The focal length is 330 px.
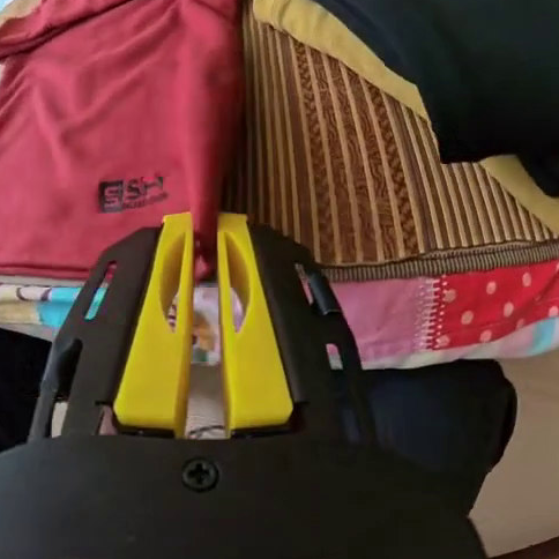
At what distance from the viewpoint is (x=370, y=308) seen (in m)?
0.249

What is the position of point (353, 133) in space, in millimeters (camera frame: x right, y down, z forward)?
(70, -124, 268)

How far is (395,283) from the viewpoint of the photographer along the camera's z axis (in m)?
0.243

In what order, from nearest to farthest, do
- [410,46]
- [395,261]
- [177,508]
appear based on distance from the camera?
[177,508], [410,46], [395,261]

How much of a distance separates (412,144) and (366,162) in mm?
46

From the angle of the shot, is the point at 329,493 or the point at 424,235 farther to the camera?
the point at 424,235

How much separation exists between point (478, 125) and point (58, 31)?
2.067 feet

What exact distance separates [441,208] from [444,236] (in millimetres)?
23

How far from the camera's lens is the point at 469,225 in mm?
239

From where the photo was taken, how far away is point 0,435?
1.297ft

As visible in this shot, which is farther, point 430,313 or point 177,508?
point 430,313

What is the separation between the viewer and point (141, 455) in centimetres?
4.9

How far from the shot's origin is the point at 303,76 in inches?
11.37

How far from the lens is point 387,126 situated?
0.265m

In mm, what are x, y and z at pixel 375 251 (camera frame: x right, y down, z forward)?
(74, -20, 247)

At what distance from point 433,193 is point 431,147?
0.044 meters

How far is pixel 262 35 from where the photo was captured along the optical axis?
0.307m

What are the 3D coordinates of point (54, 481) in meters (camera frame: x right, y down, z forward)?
(-0.035, 0.036, 0.041)

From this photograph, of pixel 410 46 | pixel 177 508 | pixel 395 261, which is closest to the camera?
pixel 177 508

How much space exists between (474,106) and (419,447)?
0.805ft

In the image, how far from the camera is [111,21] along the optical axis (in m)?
0.336

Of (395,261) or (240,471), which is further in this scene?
(395,261)

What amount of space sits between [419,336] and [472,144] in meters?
0.152
